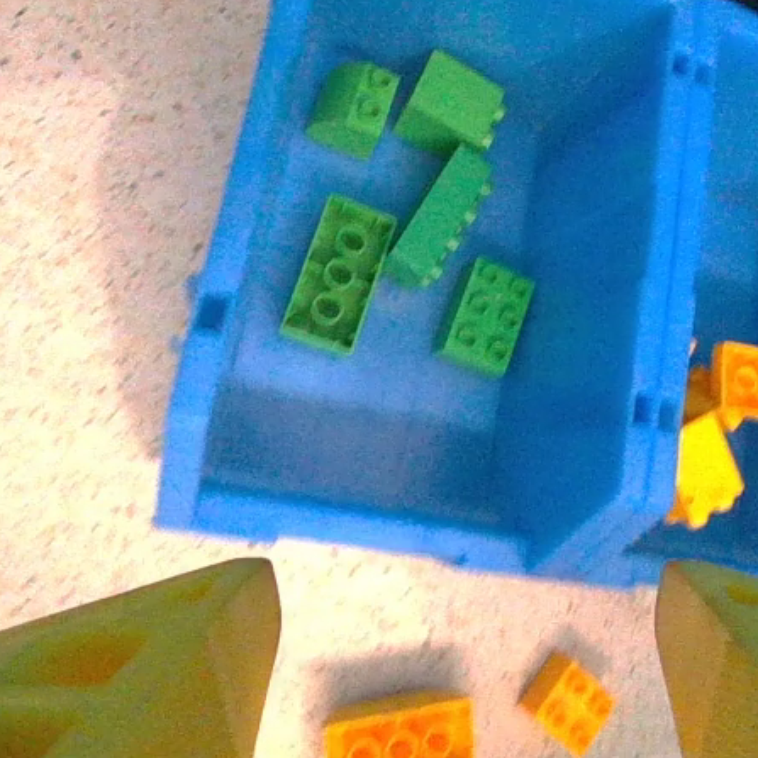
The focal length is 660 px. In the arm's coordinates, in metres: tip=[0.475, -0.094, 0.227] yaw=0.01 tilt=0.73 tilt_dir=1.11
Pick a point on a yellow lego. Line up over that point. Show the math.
Yellow lego: pixel (563, 697)
Spot straight below the gripper: (302, 514)
Offset right in the image ≈ 0.127 m
Offset up in the image ≈ -0.087 m
Image right, in the arm's axes = (cos(yaw), sin(yaw)) = (cos(0.01), sin(0.01)) = (1.000, 0.010)
Image up, in the arm's axes = (-sin(yaw), cos(yaw)) = (-0.010, 1.000)
Move = offset right × image right + offset up × image up = 0.127 × (1.000, 0.010) + (-0.087) × (-0.010, 1.000) = (0.128, -0.086) m
Target = tip + move = (0.475, -0.094) + (0.128, -0.086) = (0.603, -0.180) m
Distance to move = √(0.128² + (-0.086)²) = 0.154 m
Lined up already (within 0.02 m)? 0.154 ≥ 0.02, so no
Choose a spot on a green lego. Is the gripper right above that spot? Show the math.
Green lego: pixel (453, 107)
Spot straight below the gripper: (302, 514)
Offset right in the image ≈ 0.062 m
Offset up in the image ≈ 0.180 m
Image right, in the arm's axes = (cos(yaw), sin(yaw)) = (cos(0.01), sin(0.01)) = (1.000, 0.010)
Image up, in the arm's axes = (-sin(yaw), cos(yaw)) = (-0.010, 1.000)
Move = offset right × image right + offset up × image up = 0.062 × (1.000, 0.010) + 0.180 × (-0.010, 1.000) = (0.060, 0.181) m
Target = tip + move = (0.475, -0.094) + (0.060, 0.181) = (0.535, 0.087) m
Distance to move = √(0.060² + 0.181²) = 0.191 m
Lined up (within 0.02 m)? 0.191 ≥ 0.02, so no
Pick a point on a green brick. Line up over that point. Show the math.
Green brick: pixel (333, 290)
Spot straight below the gripper: (302, 514)
Offset right in the image ≈ 0.014 m
Offset up in the image ≈ 0.093 m
Image right, in the arm's axes = (cos(yaw), sin(yaw)) = (cos(0.01), sin(0.01)) = (1.000, 0.010)
Image up, in the arm's axes = (-sin(yaw), cos(yaw)) = (-0.010, 1.000)
Move = offset right × image right + offset up × image up = 0.014 × (1.000, 0.010) + 0.093 × (-0.010, 1.000) = (0.013, 0.093) m
Target = tip + move = (0.475, -0.094) + (0.013, 0.093) = (0.488, -0.001) m
Distance to move = √(0.013² + 0.093²) = 0.094 m
Lined up already (within 0.02 m)? 0.094 ≥ 0.02, so no
